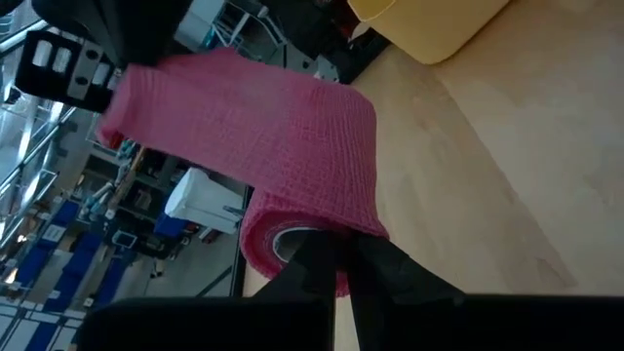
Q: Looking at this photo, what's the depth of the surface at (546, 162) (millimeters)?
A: 267
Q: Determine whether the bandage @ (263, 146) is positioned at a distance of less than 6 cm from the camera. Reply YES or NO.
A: NO.
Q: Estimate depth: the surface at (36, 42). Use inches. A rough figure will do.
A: 7
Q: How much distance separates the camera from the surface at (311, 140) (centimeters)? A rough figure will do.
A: 11
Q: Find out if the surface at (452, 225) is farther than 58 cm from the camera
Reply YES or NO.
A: NO.
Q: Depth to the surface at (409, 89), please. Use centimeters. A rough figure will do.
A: 46
